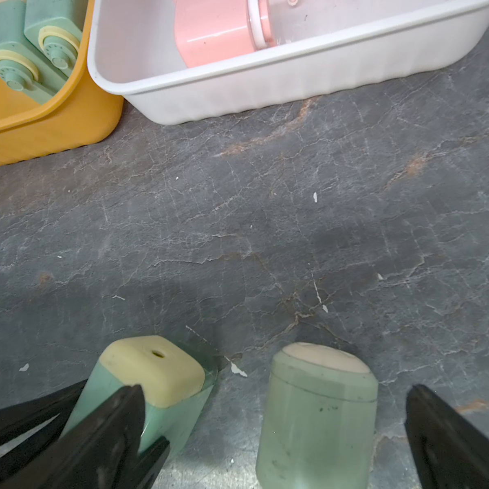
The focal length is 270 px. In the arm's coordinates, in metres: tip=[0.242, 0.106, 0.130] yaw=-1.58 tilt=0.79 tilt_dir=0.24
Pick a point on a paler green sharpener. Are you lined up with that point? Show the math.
Paler green sharpener: at (313, 423)
Spot straight below the gripper: (293, 382)
Gap right in the image ≈ 0.009 m
Gap up in the image ≈ -0.016 m
Image right, in the arm's axes = (cos(yaw), sin(yaw)) = (cos(-1.58), sin(-1.58)) = (-0.009, -1.000)
Image up, in the arm's axes = (-sin(yaw), cos(yaw)) = (1.000, -0.009)
Move = gap right * image right + gap up * image up = 0.009 * (-0.009, -1.000) + (-0.016) * (1.000, -0.009) = (-0.016, -0.009) m
Target = tip + move = (0.242, 0.106) + (-0.016, -0.009) = (0.226, 0.097) m
Distance to move = sqrt((-0.016)^2 + (-0.009)^2) = 0.018 m
Lined up (within 0.02 m)? 0.018 < 0.02, so yes
